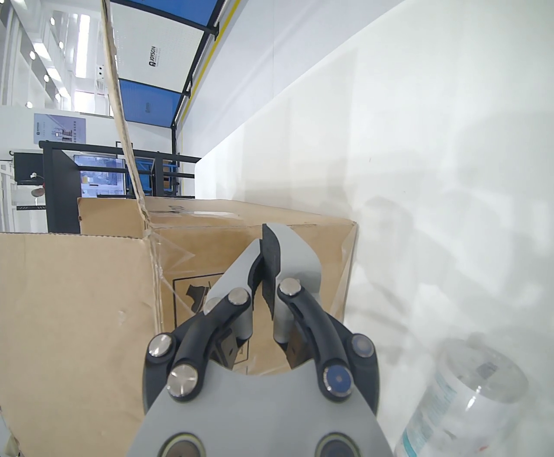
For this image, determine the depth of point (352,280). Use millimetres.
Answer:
~192 mm
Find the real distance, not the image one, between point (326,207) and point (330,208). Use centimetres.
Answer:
~0.6 cm
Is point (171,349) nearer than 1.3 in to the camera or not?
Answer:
nope
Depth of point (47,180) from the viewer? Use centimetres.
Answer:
~60.6 cm
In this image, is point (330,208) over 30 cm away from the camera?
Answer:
nope
